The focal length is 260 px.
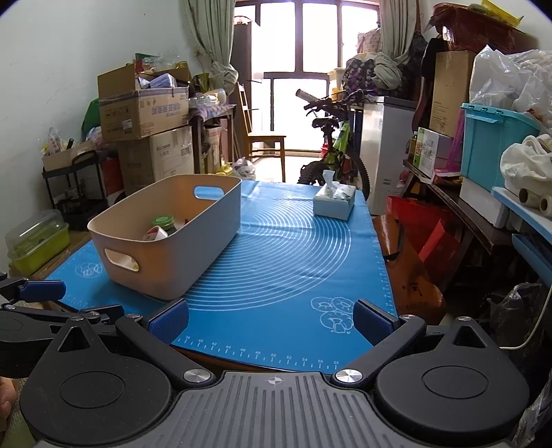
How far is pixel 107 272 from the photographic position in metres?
0.391

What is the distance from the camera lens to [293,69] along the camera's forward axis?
2695 mm

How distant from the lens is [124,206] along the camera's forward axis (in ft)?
1.458

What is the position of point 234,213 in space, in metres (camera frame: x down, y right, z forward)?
(-0.060, -0.082, 0.503)

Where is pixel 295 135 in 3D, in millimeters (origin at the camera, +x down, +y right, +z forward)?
(-1428, 258, 3198)

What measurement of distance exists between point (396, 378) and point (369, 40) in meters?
2.855

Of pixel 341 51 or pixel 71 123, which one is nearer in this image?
pixel 71 123

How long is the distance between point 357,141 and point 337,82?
89.8 cm

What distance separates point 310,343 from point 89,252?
1.715ft

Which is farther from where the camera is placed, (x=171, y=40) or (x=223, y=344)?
(x=171, y=40)

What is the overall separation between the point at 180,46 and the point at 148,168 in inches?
56.12

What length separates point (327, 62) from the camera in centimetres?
259.4

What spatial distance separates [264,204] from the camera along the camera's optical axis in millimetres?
703

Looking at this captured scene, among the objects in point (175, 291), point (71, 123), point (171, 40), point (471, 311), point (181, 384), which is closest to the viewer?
point (181, 384)

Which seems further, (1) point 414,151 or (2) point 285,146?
(2) point 285,146

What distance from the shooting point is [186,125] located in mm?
1326

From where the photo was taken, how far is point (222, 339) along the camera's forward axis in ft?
1.042

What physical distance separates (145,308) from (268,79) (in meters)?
3.273

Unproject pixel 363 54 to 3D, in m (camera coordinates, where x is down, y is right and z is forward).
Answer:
(-1.679, 0.778, 1.751)

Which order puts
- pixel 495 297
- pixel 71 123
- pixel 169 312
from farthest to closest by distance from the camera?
1. pixel 71 123
2. pixel 495 297
3. pixel 169 312

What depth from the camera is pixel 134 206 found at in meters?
0.472

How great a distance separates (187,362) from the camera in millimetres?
64

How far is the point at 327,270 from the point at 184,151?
1.224 m
